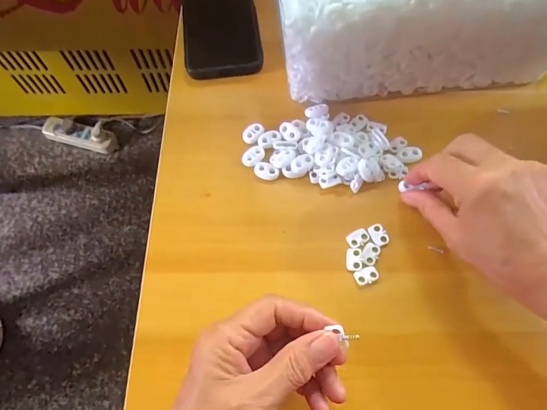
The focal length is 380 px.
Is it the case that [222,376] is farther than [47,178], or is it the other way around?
[47,178]

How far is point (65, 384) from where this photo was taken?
767 millimetres

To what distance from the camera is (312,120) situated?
13.72 inches

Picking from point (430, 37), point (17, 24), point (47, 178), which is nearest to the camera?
point (430, 37)

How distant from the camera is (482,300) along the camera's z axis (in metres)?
0.29

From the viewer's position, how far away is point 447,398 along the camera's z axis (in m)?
0.27

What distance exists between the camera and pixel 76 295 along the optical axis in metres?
0.83

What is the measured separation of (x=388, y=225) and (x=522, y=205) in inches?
4.05

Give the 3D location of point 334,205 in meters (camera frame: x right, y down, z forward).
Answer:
(0.054, 0.000, 0.331)

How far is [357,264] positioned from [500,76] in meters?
0.23

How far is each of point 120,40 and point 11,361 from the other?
696mm

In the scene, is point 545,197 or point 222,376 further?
point 545,197

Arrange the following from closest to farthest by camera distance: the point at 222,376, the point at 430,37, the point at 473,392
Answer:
the point at 222,376 < the point at 473,392 < the point at 430,37

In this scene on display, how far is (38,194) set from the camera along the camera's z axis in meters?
0.93

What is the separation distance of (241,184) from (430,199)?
6.26 inches

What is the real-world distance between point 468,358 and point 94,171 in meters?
0.92

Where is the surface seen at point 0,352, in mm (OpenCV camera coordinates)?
(-560, 304, 779)

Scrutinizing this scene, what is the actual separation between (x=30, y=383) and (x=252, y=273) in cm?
71.9

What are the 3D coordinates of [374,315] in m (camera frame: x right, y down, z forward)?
(0.078, 0.086, 0.294)

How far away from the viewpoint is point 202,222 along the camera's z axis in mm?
327

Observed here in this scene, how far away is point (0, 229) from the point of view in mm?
893

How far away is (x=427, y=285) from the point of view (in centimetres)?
30.2

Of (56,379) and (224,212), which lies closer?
(224,212)
